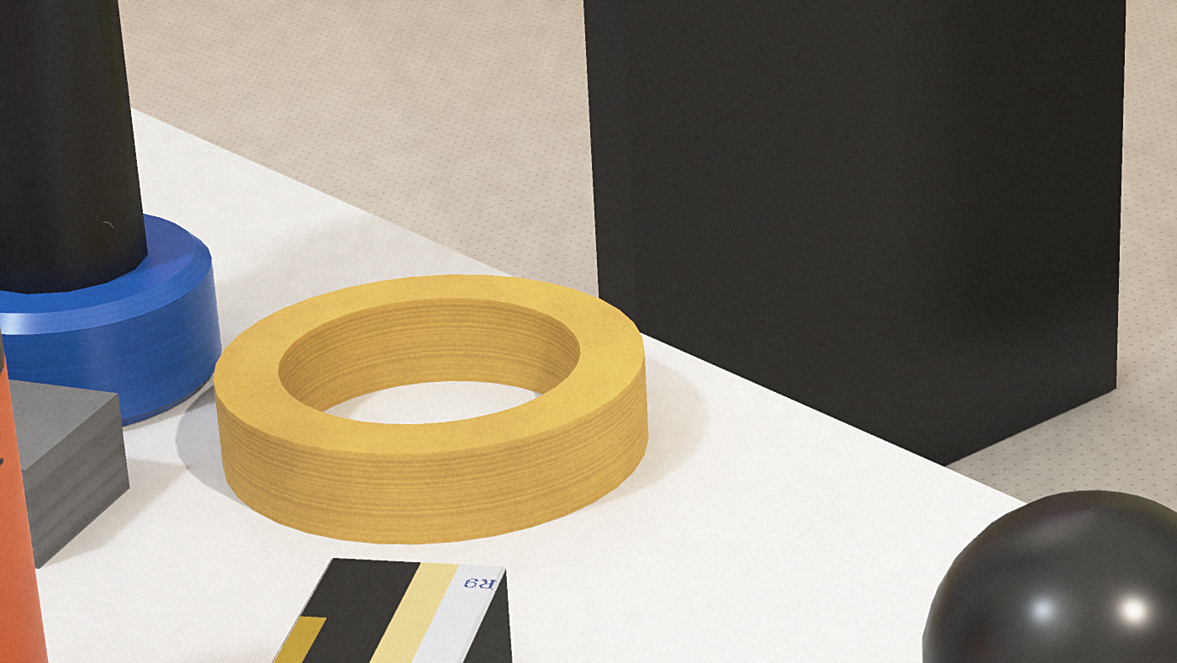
### Depth check: which is nearer the camera, the spot at pixel (770, 87) or the spot at pixel (38, 290)?
The spot at pixel (38, 290).

### Depth check: which is nearer the camera, the spot at pixel (583, 225) or the spot at pixel (1080, 446)?
The spot at pixel (1080, 446).

### Depth check: which is nearer the camera, the spot at pixel (261, 454) or the spot at pixel (567, 158)?
The spot at pixel (261, 454).

### The spot at pixel (1080, 446) is how far from the spot at pixel (583, 225) in m?
0.75 meters.

### Distance from camera to the spot at pixel (178, 304): does it exceed 0.4 meters? Write 1 for yes and 0 for no.
1

